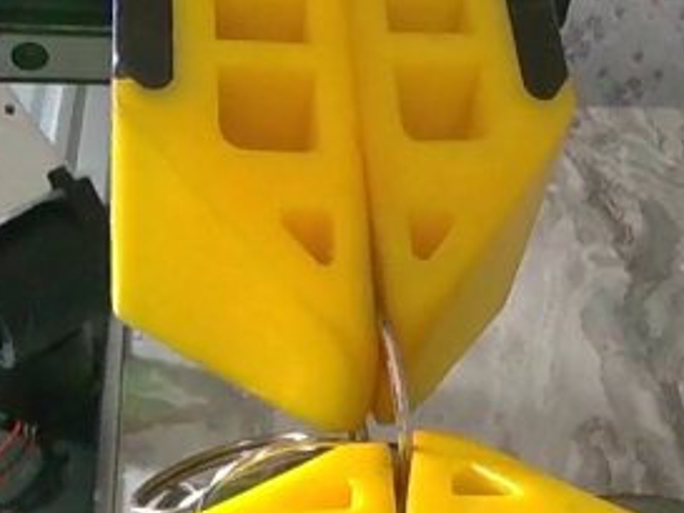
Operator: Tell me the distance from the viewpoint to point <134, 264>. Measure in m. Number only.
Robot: 0.107
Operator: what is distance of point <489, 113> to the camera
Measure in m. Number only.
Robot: 0.106
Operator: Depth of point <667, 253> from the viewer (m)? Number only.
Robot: 0.696
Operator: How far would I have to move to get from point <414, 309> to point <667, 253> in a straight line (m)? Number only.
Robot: 0.642
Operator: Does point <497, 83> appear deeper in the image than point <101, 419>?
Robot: No.
